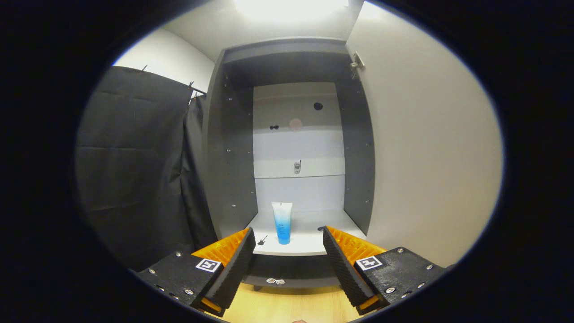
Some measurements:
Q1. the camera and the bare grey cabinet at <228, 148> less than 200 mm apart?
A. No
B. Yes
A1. A. No

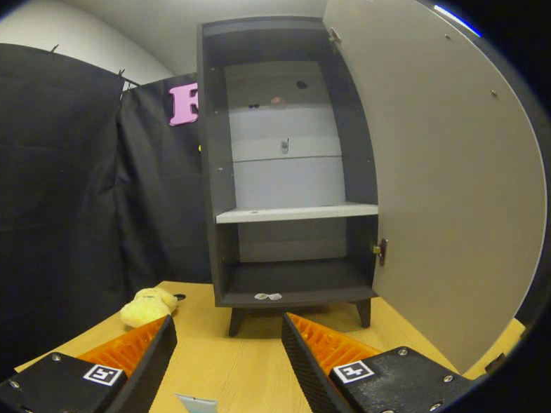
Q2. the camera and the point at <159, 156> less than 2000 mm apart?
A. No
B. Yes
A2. B. Yes

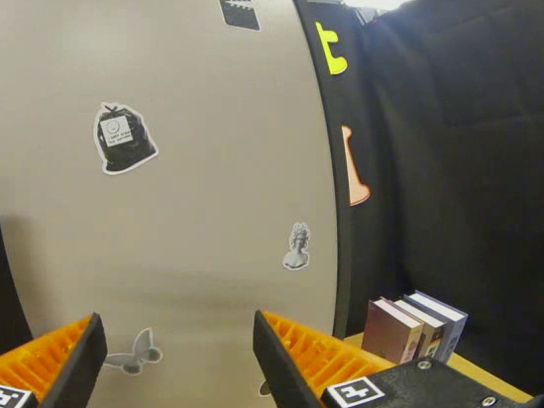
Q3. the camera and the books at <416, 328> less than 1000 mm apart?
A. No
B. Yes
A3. B. Yes

